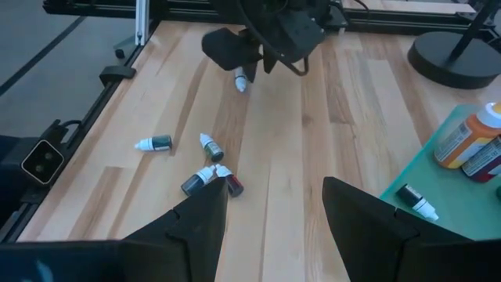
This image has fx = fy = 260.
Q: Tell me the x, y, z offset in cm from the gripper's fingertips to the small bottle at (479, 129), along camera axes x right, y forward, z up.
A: (25.1, 17.9, 3.4)
